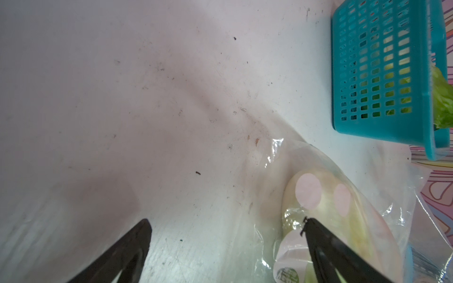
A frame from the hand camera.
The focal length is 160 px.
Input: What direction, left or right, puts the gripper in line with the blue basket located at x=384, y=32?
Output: right
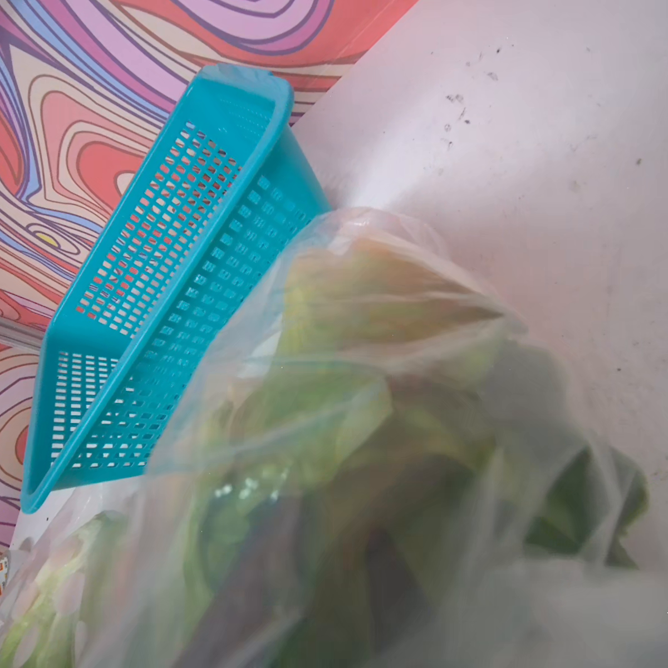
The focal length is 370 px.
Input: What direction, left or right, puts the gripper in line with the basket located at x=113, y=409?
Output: left
